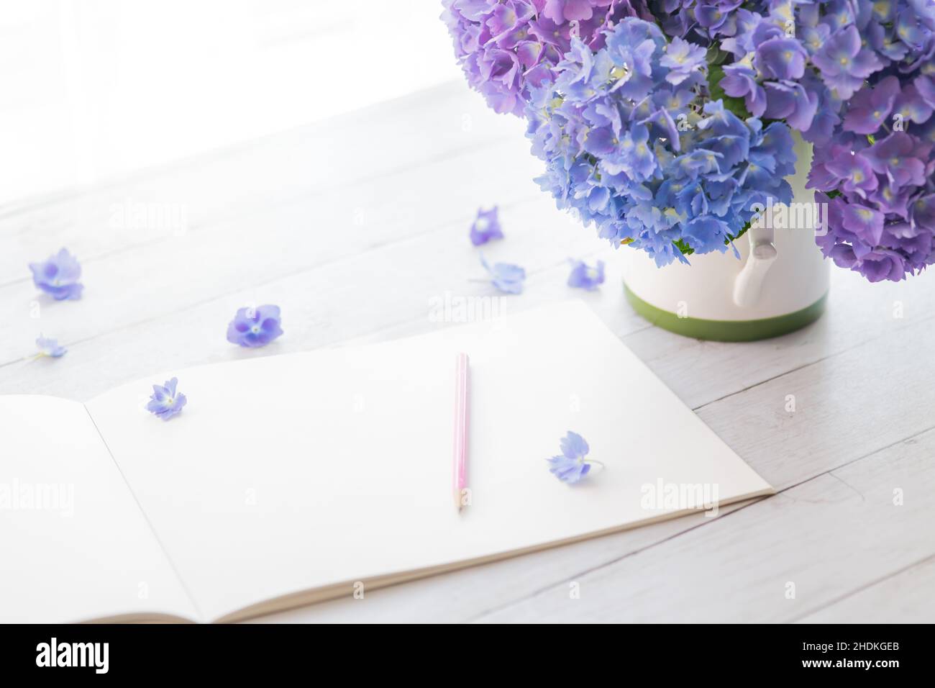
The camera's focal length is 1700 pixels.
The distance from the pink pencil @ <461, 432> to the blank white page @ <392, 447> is 3.8 cm.
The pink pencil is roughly 0.6 cm across.
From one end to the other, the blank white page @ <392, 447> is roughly 30.9 cm.
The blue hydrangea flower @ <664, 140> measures 13.1 cm across.
